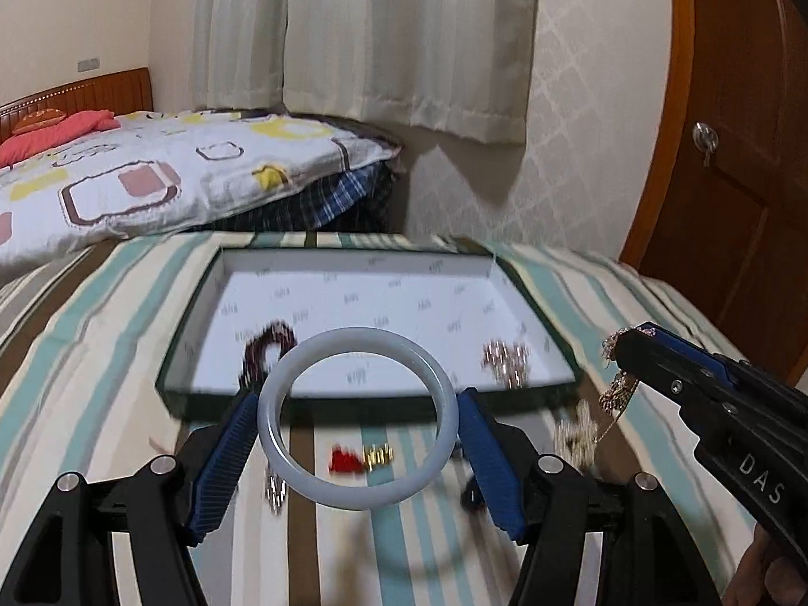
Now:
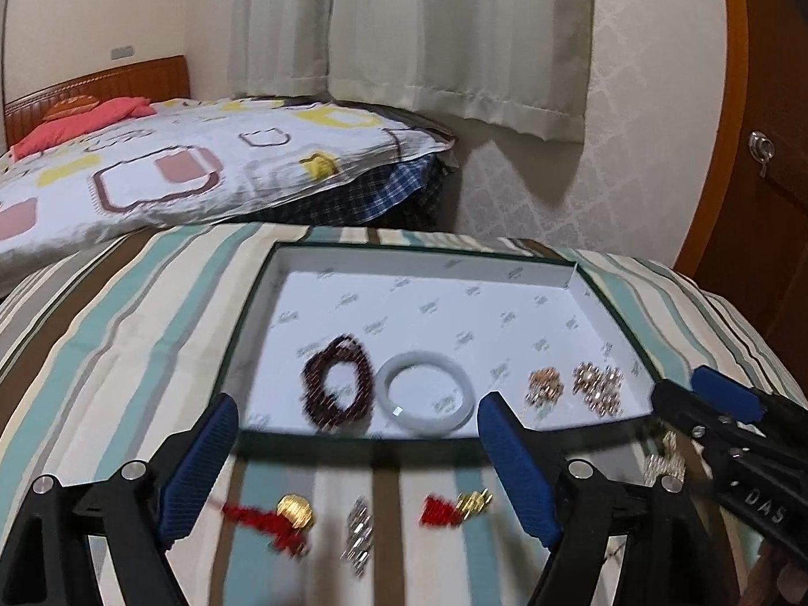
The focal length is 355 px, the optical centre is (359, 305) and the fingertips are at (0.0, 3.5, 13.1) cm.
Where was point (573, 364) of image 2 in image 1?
[484, 342]
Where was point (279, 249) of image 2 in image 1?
[223, 253]
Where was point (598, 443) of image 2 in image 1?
[507, 409]
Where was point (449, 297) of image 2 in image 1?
[372, 289]
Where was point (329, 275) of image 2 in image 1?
[267, 273]
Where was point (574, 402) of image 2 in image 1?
[482, 374]
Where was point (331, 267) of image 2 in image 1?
[269, 266]
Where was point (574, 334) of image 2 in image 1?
[489, 316]
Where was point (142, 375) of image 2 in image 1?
[108, 361]
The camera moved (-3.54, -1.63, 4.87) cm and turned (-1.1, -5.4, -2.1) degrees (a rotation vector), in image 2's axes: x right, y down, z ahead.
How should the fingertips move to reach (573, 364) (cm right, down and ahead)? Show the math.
Same point in image 1: (484, 342)
Lens distortion: too large to triangulate
Depth ≈ 26.5 cm
Right of the camera ≈ 18.7 cm
Down from the camera ≈ 5.2 cm
From the fingertips = (right, down, depth) − fingertips = (18.7, 5.2, 26.5) − (0.0, 3.5, 13.1) = (18.7, 1.7, 13.4) cm
Between the fingers? no
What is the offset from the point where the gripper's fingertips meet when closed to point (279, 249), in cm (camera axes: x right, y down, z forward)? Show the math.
Same point in image 1: (223, 253)
Lens distortion: too large to triangulate
Depth ≈ 34.0 cm
Right of the camera ≈ -7.8 cm
Down from the camera ≈ -5.5 cm
From the fingertips = (right, down, depth) − fingertips = (-7.8, -5.5, 34.0) − (0.0, 3.5, 13.1) = (-7.8, -9.0, 20.9) cm
Between the fingers? no
